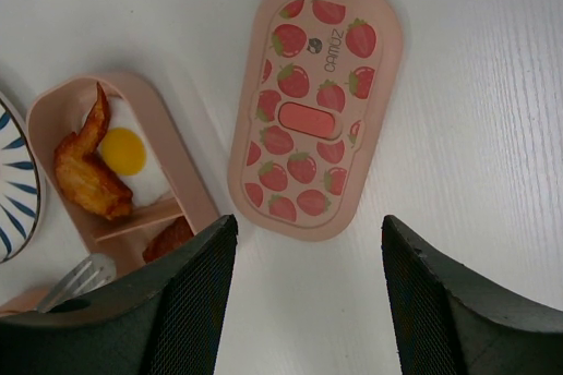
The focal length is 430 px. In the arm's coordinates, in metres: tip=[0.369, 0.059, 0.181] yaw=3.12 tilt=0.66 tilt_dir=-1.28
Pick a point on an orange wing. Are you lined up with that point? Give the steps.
Orange wing: pixel (87, 182)
Where the gripper would land if lowered straight down: (361, 136)
Error right in the image: about -0.212 m
Error up in the image: about -0.044 m
Image right, in the arm's axes = (cos(yaw), sin(yaw)) = (cos(3.12), sin(3.12)) = (-1.000, 0.022)
Image up, in the arm's axes = (-sin(yaw), cos(yaw)) = (-0.022, -1.000)
Move = error right * image right + error up * image up = -0.212 * (-1.000, 0.022) + (-0.044) * (-0.022, -1.000) = (0.213, 0.039) m
New position = tip + move = (0.369, 0.059) + (0.213, 0.039) = (0.582, 0.098) m
Length of the move = sqrt(0.213^2 + 0.039^2) = 0.217 m
Lined up (within 0.02 m)? 0.217 >= 0.02, so no
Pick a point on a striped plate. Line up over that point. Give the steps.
Striped plate: pixel (4, 207)
Where the gripper would land if lowered straight down: (361, 136)
Error right in the image: about -0.333 m
Error up in the image: about -0.086 m
Image right, in the arm's axes = (cos(yaw), sin(yaw)) = (cos(3.12), sin(3.12)) = (-1.000, 0.022)
Image up, in the arm's axes = (-sin(yaw), cos(yaw)) = (-0.022, -1.000)
Move = error right * image right + error up * image up = -0.333 * (-1.000, 0.022) + (-0.086) * (-0.022, -1.000) = (0.335, 0.079) m
New position = tip + move = (0.369, 0.059) + (0.335, 0.079) = (0.704, 0.138) m
Length of the move = sqrt(0.335^2 + 0.079^2) = 0.344 m
Lined up already (within 0.02 m)? 0.344 >= 0.02, so no
